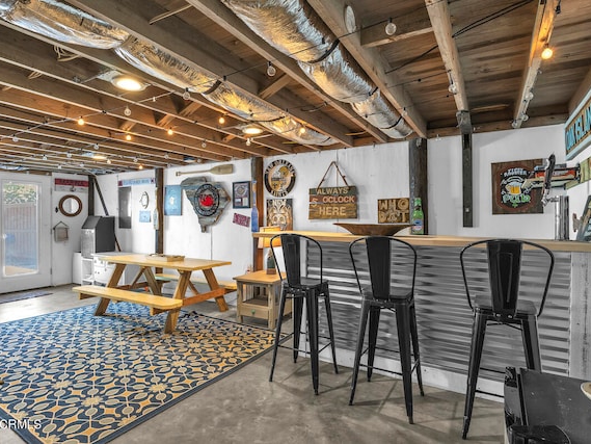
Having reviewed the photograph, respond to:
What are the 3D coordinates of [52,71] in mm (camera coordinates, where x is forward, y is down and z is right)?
(2415, -1062, -1715)

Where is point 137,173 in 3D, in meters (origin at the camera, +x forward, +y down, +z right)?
(7.19, -1.01, -3.29)

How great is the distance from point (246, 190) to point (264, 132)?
1.53 metres

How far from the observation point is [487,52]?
8.23 feet

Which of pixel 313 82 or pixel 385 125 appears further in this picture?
pixel 385 125

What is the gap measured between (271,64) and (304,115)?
124cm

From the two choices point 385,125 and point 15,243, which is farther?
point 15,243

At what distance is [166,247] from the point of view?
669 cm

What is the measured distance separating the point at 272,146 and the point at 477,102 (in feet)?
8.21

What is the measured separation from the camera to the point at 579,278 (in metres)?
2.47

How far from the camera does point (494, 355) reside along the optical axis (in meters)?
2.74

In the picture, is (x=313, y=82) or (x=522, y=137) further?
(x=522, y=137)

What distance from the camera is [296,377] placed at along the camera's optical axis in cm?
307

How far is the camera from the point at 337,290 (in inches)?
133

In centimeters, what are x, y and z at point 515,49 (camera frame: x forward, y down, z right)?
(246, -117, 149)

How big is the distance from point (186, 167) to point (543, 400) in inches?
247

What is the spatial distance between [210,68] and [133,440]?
2427 millimetres

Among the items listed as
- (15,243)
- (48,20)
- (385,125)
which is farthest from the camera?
(15,243)

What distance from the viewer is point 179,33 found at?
80.6 inches

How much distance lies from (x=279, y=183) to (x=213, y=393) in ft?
10.9

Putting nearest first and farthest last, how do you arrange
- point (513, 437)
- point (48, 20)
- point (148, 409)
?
point (513, 437), point (48, 20), point (148, 409)

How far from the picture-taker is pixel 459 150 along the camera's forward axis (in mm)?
4121

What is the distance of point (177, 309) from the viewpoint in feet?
13.7
